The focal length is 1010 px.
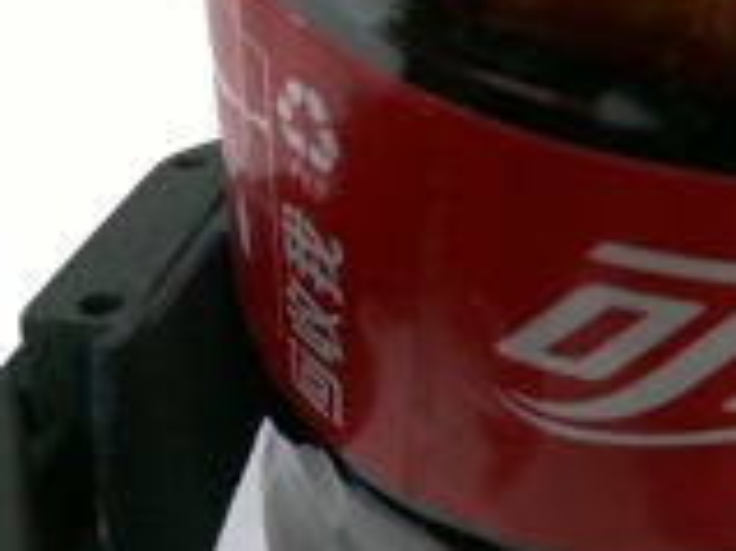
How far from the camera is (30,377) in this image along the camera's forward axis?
0.263 ft

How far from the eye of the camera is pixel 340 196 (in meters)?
0.061

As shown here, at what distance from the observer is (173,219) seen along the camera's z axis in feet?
0.300

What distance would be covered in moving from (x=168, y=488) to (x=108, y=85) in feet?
0.654

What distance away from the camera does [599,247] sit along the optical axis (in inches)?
2.07

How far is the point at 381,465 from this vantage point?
7.5cm

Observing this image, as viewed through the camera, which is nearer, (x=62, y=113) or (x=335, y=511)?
(x=335, y=511)

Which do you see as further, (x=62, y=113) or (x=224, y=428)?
(x=62, y=113)

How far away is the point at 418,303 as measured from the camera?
0.062 m

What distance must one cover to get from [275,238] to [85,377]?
0.063 ft

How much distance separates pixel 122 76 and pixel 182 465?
0.199m

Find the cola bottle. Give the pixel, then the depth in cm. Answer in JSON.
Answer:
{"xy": [696, 335], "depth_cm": 5.5}

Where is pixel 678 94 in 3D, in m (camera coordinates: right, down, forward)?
(0.016, -0.009, 0.049)

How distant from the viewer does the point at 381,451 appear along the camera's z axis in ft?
0.241

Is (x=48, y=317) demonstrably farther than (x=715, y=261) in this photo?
Yes

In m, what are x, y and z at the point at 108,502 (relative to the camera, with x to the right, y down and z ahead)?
(-0.019, 0.017, 0.080)

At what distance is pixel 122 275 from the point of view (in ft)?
0.275

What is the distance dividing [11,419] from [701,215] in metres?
0.049
